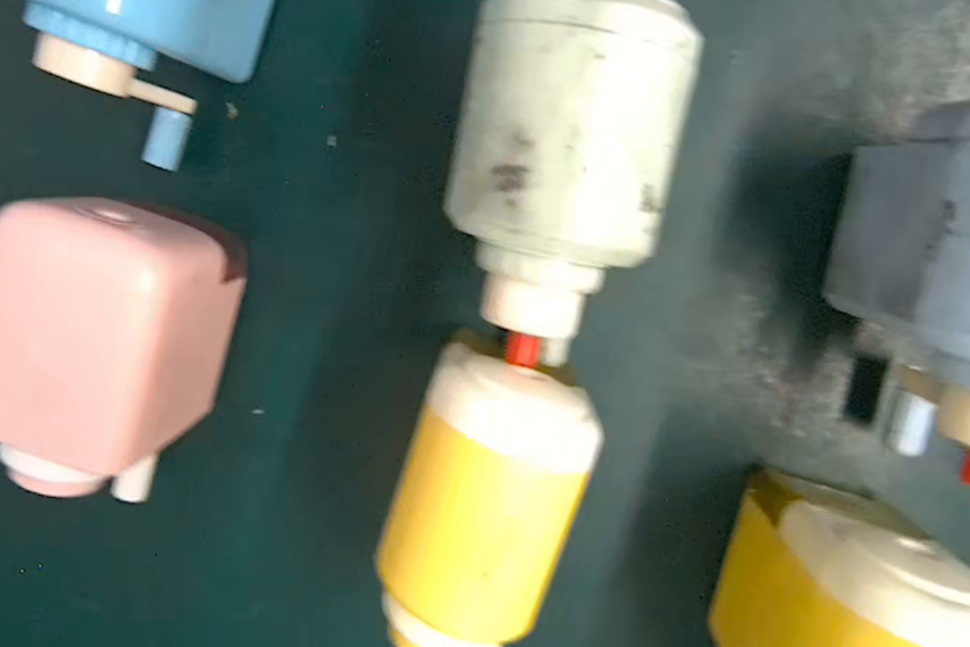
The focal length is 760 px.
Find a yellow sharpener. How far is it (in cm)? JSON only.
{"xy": [510, 437], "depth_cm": 19.0}
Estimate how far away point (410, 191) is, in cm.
27.1
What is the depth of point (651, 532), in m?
0.27
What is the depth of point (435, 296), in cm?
27.4
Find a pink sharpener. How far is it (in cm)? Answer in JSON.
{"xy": [108, 284], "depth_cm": 20.5}
